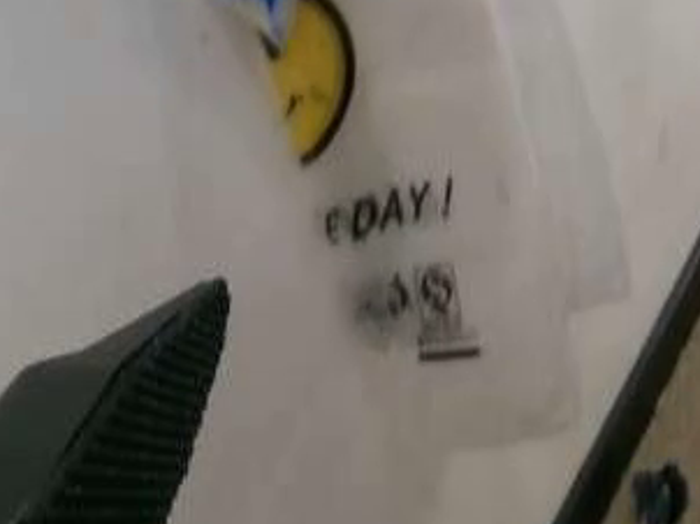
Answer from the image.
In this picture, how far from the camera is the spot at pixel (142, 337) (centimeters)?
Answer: approximately 10.8 cm
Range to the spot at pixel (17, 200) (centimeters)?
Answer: approximately 32.5 cm
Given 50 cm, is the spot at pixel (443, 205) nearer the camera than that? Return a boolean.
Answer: true
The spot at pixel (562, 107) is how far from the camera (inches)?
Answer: approximately 15.3 in
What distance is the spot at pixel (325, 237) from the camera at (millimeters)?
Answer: approximately 414 mm
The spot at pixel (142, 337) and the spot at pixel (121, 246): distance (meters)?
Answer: approximately 0.255 m
